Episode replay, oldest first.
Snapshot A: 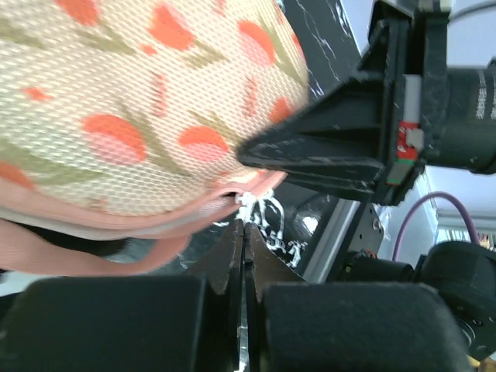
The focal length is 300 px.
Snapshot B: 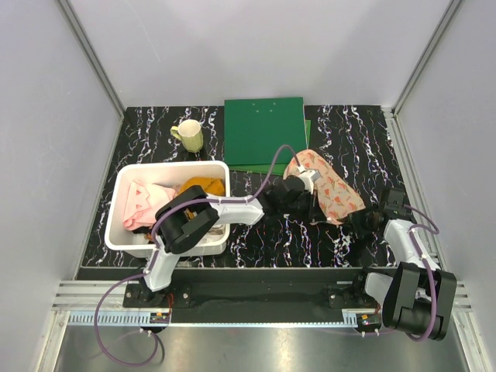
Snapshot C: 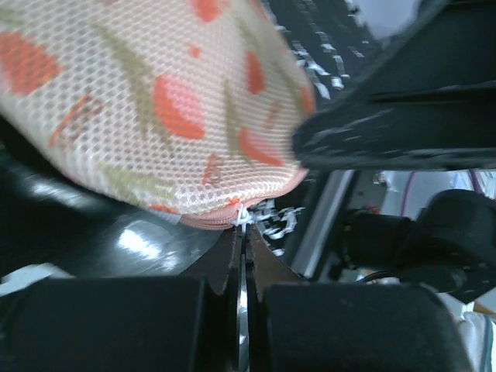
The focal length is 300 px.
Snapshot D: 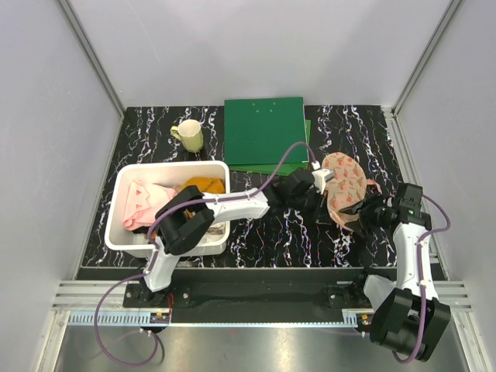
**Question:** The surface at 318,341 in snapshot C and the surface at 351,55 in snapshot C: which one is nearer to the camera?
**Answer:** the surface at 318,341 in snapshot C

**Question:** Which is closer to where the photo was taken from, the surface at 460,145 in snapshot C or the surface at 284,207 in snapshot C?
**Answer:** the surface at 460,145 in snapshot C

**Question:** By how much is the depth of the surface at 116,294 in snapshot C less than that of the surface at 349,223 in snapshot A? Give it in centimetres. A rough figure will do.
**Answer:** 32 cm

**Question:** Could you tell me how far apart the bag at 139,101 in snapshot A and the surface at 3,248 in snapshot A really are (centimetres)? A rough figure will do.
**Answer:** 9 cm

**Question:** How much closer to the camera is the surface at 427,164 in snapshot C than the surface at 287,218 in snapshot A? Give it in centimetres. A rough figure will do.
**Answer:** 17 cm

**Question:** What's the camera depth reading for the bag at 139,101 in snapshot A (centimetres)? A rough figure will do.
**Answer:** 13 cm

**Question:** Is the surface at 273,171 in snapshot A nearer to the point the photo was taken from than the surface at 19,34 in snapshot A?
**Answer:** no

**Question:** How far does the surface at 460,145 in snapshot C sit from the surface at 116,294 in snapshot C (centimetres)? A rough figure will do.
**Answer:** 12 cm

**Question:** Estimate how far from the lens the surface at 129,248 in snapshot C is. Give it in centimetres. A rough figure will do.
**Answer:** 20 cm

